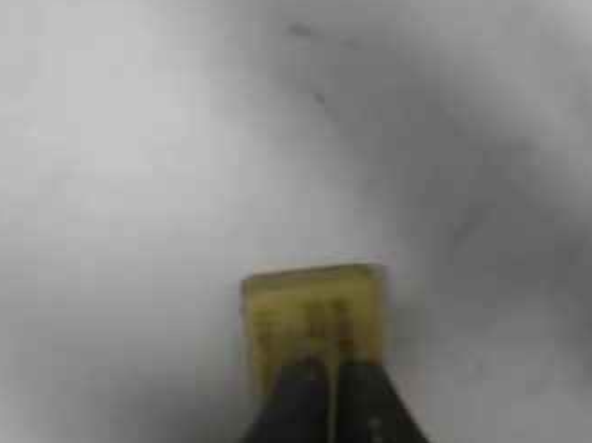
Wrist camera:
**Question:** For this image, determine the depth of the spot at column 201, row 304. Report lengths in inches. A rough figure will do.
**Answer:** 6 in

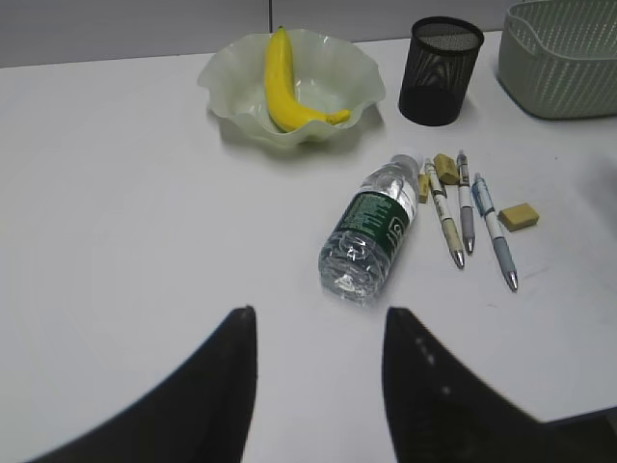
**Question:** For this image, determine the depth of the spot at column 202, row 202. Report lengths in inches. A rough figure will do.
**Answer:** 19 in

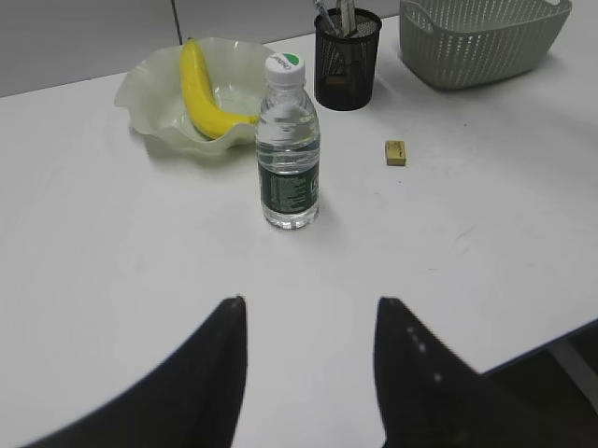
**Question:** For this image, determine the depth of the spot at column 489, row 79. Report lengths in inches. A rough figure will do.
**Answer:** 24 in

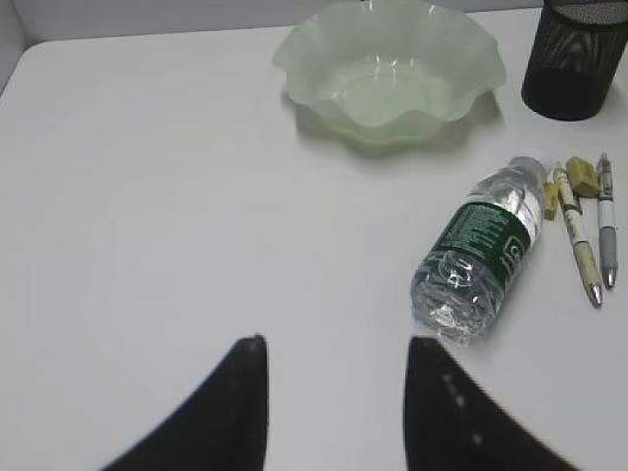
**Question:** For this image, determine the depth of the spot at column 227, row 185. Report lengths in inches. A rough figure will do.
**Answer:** 20 in

